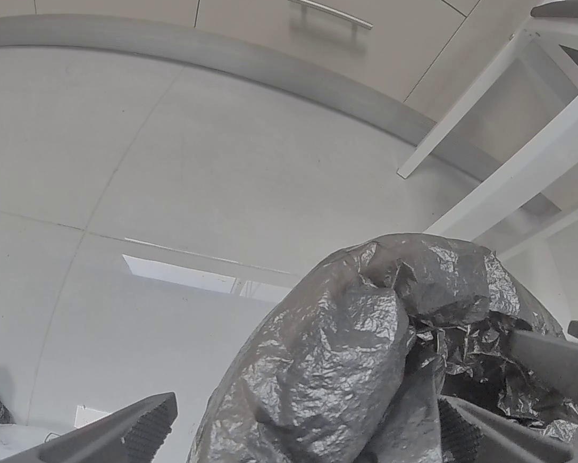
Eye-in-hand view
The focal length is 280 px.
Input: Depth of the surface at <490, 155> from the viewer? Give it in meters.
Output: 0.616 m.
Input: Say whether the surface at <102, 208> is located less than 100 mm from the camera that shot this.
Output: No.
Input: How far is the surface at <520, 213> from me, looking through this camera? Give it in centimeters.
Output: 78.1 cm.
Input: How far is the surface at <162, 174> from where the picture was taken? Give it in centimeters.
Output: 40.0 cm.
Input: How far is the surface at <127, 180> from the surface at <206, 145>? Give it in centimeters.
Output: 14.6 cm.
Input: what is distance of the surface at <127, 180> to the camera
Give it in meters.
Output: 0.374 m.
